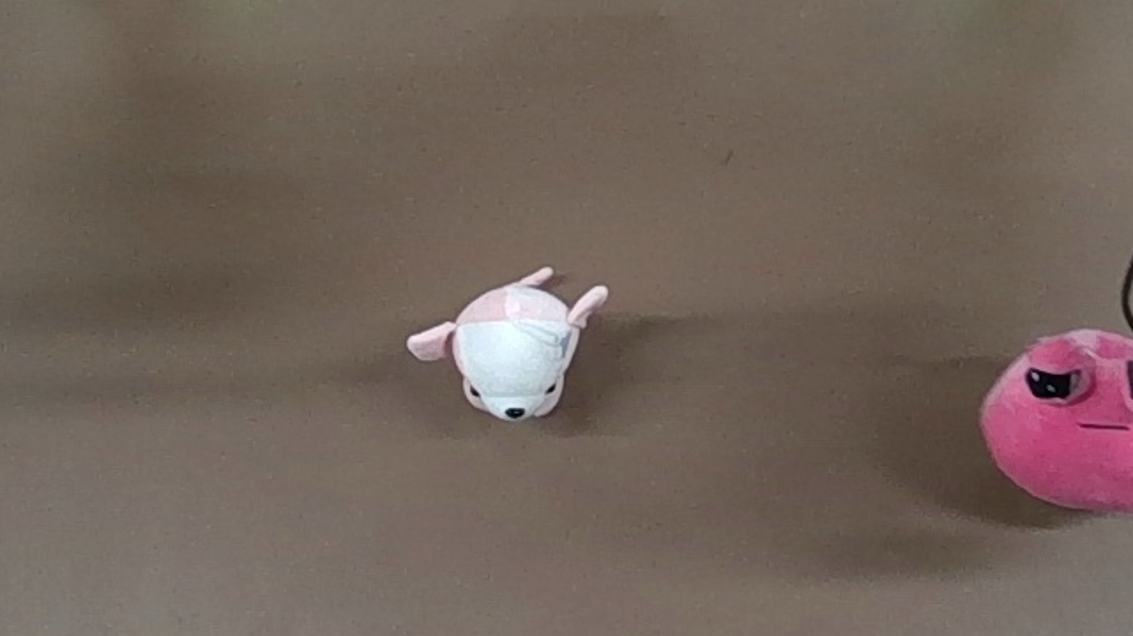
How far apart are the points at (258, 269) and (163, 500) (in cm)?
24.1
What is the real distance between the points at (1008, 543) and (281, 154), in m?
0.80
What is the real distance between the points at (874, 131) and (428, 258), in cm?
47.5
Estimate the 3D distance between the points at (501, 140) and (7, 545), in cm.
60.7
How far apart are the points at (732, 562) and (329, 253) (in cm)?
49.6
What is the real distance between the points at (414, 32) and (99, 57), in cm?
33.8
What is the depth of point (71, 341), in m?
1.14
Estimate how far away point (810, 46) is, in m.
1.24
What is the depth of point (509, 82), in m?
1.23
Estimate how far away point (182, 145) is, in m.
1.21
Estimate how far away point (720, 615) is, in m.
1.03
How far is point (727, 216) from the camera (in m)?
1.17
